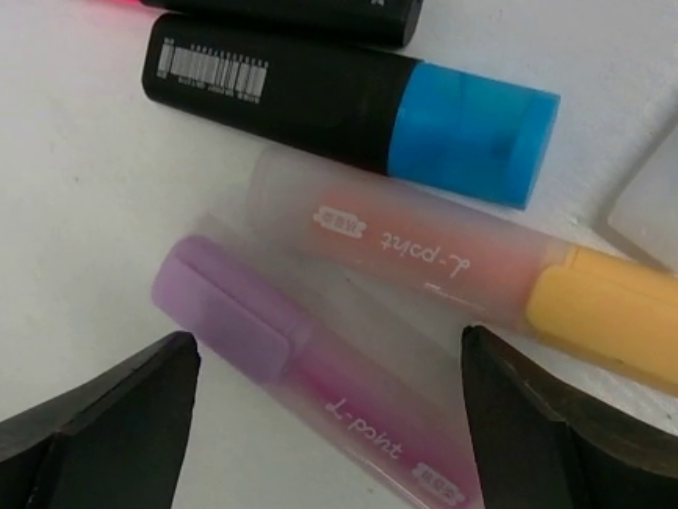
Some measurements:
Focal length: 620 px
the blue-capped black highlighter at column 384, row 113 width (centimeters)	2.5
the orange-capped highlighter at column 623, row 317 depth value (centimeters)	12.4
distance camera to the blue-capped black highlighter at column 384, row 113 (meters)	0.136
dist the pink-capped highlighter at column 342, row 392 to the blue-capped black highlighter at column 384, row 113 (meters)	0.067
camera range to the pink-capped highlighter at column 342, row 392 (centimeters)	15.1
